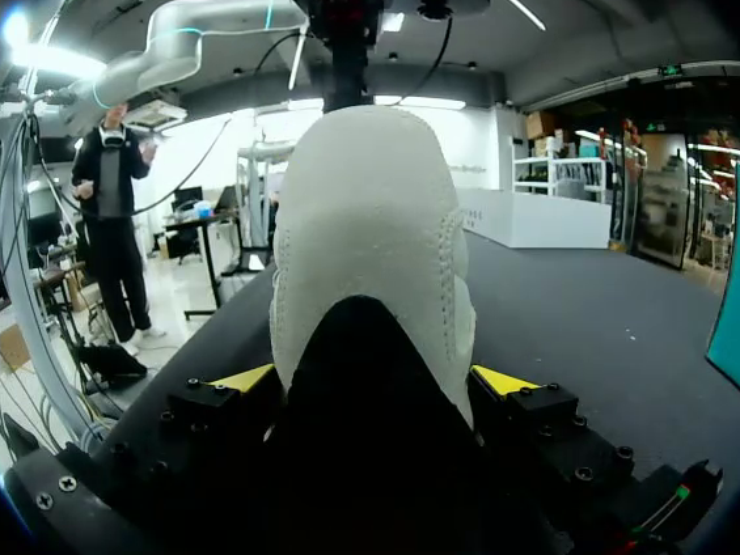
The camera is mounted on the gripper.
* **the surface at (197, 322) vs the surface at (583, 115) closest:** the surface at (197, 322)
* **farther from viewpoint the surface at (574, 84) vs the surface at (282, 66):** the surface at (282, 66)
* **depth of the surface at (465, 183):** 13.7 ft
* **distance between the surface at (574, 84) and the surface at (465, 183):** 8.5 ft
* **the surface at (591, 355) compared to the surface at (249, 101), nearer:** the surface at (591, 355)
